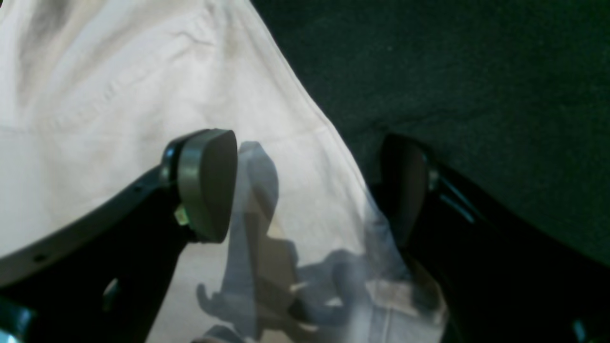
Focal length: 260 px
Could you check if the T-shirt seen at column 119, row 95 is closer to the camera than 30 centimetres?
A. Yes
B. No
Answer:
A.
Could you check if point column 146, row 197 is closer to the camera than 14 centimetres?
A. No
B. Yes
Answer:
B.
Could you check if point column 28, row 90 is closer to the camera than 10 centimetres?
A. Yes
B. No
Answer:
B.
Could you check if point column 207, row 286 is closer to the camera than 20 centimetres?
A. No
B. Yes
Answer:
B.
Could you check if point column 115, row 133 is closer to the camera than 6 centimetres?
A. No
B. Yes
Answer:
A.
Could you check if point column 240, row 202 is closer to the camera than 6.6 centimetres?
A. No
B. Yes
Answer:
A.
